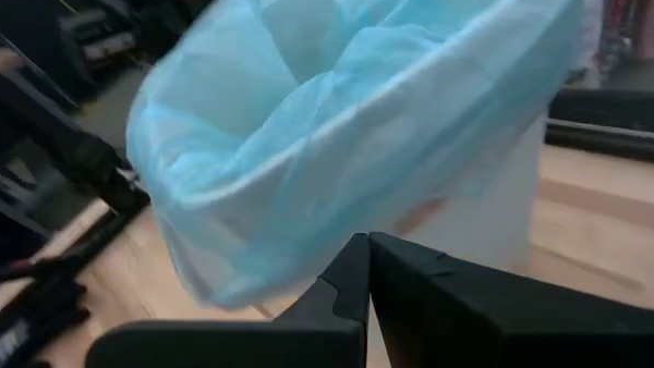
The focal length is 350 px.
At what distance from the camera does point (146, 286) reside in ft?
1.815

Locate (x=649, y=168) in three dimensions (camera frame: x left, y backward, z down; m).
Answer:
(-0.336, -0.358, -0.017)

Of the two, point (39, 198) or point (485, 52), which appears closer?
point (485, 52)

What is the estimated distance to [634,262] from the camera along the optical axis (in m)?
0.308

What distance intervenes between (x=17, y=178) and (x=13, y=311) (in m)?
2.482

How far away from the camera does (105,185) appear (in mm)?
650

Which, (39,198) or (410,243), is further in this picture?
(39,198)

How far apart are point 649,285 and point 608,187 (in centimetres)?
11.0

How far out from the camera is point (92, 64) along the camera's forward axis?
0.301m

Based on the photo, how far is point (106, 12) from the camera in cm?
30.9

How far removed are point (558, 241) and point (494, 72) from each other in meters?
0.280

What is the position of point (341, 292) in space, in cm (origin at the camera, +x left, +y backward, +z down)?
(-0.3, -6.8, 2.1)

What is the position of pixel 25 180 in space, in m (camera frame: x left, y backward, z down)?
(2.130, -2.505, -0.027)

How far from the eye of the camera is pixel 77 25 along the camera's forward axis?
11.11 inches

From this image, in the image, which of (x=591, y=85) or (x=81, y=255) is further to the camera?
(x=591, y=85)

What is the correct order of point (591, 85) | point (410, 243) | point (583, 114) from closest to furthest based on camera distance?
point (410, 243)
point (583, 114)
point (591, 85)

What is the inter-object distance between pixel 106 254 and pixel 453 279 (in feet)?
2.426

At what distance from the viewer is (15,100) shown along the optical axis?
536mm

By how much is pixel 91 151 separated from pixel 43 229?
2264 mm

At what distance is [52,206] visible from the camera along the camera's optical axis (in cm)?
249.1

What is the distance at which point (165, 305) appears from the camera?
511mm

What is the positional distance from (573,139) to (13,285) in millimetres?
981

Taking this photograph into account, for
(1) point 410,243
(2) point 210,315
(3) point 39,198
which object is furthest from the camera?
(3) point 39,198
